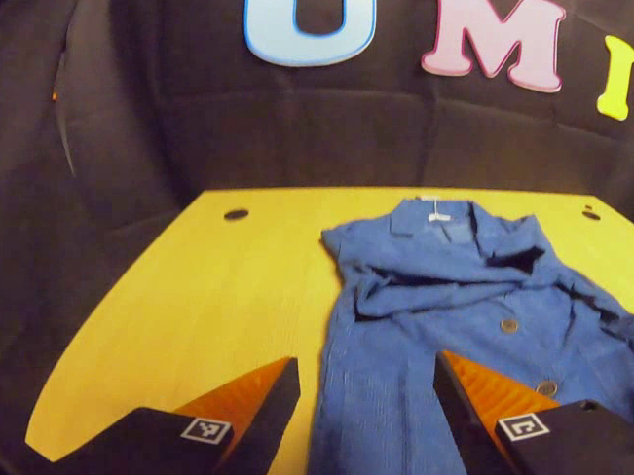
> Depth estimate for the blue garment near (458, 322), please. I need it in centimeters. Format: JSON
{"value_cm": 30.5}
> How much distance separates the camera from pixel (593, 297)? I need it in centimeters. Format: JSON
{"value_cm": 27.5}
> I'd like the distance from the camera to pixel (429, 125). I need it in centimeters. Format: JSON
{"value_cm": 64.3}
